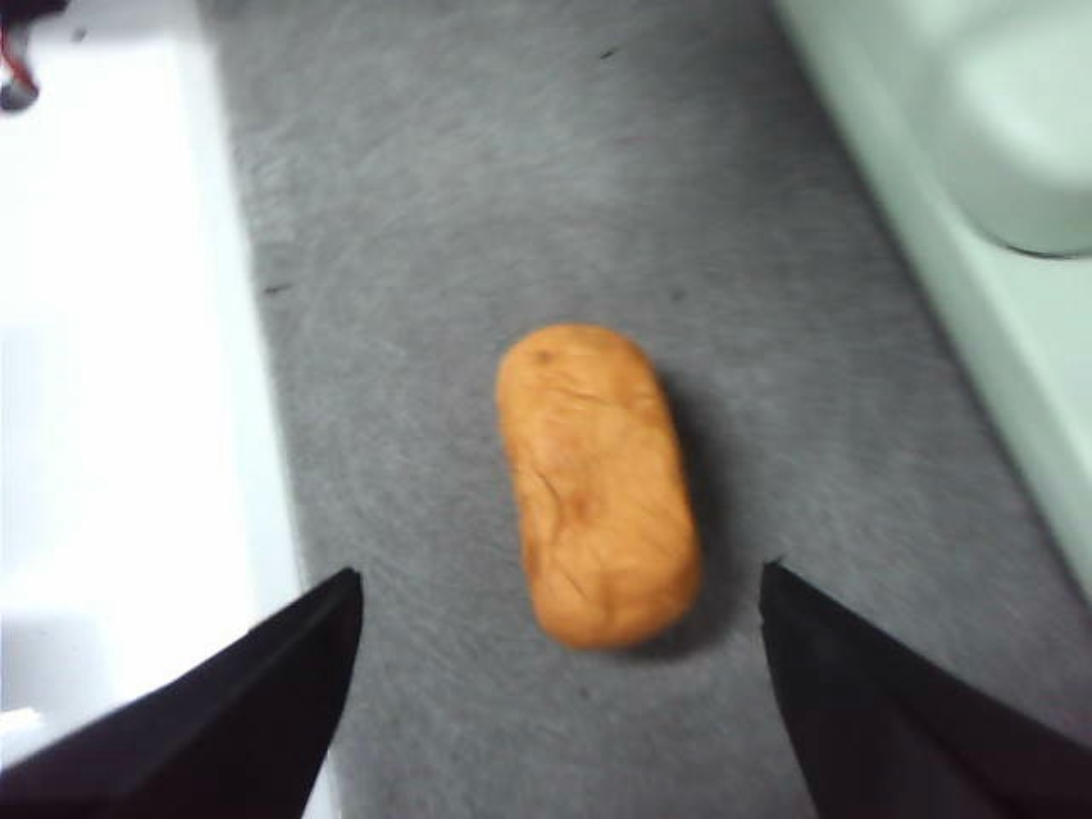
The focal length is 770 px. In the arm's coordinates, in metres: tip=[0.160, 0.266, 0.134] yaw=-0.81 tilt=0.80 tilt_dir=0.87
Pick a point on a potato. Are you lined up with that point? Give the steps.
Potato: at (611, 558)
Spot straight below the gripper: (589, 644)
Gap right in the picture ≈ 0.006 m
Gap up in the picture ≈ 0.019 m
Picture right, in the arm's axes = (cos(yaw), sin(yaw)) = (cos(-0.81), sin(-0.81)) = (0.689, -0.724)
Picture up, in the arm's axes = (-sin(yaw), cos(yaw)) = (0.724, 0.689)
Move = gap right · picture right + gap up · picture up = 0.006 · (0.689, -0.724) + 0.019 · (0.724, 0.689) = (0.018, 0.009) m
Target = tip + move = (0.160, 0.266) + (0.018, 0.009) = (0.178, 0.275) m
Distance to move = √(0.018² + 0.009²) = 0.02012 m
Lined up (within 0.02 m)? 0.02012 ≥ 0.02, so no
